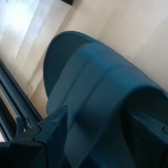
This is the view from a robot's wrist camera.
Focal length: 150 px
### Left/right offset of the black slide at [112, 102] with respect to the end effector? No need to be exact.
right by 1 cm

